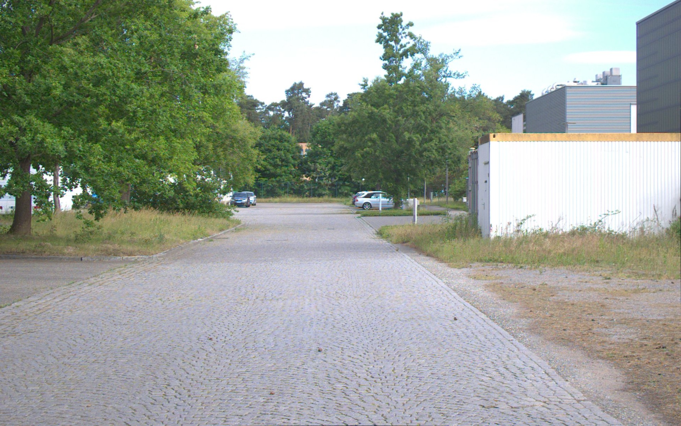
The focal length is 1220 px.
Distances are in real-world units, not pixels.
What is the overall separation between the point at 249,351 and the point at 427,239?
21.5 meters

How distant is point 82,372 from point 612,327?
593 centimetres

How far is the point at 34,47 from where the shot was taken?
2896cm

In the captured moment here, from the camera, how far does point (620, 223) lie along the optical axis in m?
28.5

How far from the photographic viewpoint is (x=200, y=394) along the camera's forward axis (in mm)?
9077

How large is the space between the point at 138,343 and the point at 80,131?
15338 mm

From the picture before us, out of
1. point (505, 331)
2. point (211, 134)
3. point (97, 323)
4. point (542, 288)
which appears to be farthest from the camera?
point (211, 134)

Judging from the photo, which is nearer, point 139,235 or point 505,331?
point 505,331

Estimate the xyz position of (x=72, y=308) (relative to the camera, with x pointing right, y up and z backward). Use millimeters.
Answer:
(-3526, -1310, -16128)

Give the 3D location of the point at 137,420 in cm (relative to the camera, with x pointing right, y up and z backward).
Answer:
(-135, -141, -815)

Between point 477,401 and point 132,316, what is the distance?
6.94m

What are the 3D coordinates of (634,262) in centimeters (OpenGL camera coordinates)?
(559, -101, -2298)

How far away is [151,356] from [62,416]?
280 centimetres

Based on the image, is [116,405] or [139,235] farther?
[139,235]

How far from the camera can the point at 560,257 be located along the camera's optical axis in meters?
24.7

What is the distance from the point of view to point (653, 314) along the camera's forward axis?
14598 mm

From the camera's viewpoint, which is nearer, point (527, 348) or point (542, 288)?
point (527, 348)

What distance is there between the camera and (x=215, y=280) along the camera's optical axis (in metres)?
20.8

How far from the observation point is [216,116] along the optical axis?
46805 millimetres

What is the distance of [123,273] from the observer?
23.0m

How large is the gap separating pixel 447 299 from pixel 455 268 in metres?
6.53

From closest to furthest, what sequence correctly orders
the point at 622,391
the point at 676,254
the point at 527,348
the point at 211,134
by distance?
1. the point at 622,391
2. the point at 527,348
3. the point at 676,254
4. the point at 211,134

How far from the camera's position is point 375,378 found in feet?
32.0
